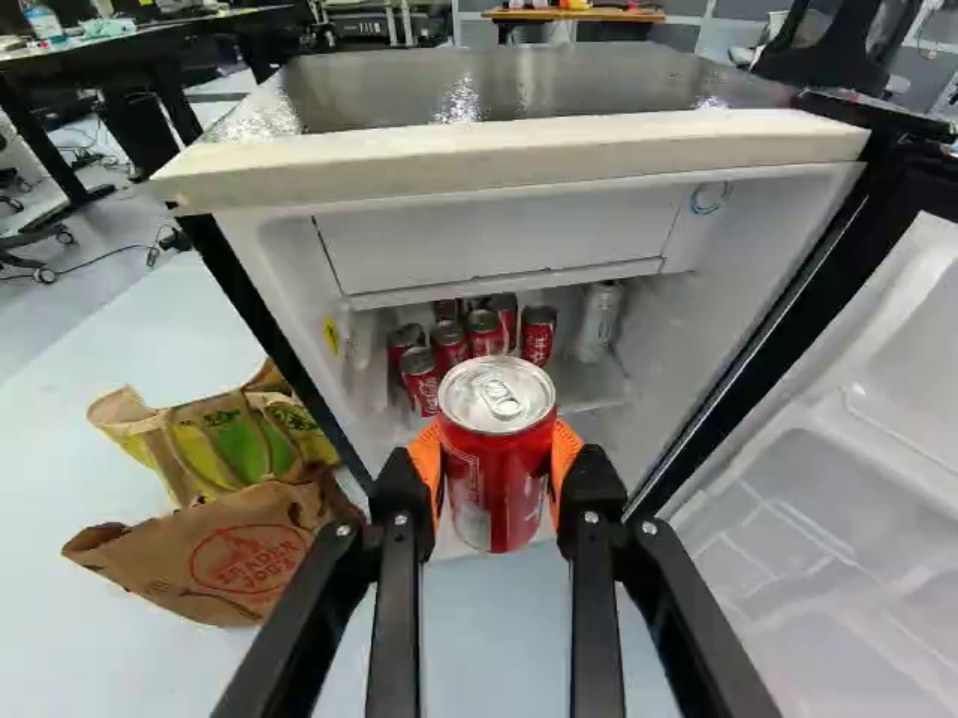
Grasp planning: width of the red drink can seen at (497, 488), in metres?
About 0.050 metres.

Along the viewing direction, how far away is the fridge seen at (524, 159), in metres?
About 0.201 metres.

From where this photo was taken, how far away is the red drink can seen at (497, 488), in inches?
About 6.7 inches.

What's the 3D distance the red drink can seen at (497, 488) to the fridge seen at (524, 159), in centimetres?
About 17.9 centimetres.

